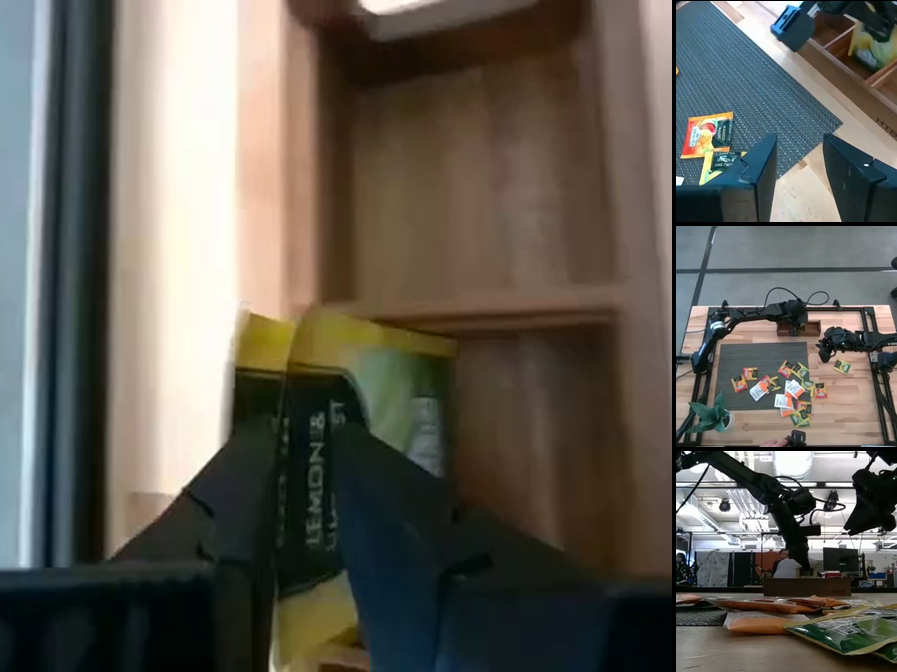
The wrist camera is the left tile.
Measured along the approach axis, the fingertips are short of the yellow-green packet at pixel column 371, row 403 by 2 cm.
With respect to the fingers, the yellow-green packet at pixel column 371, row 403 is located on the right.
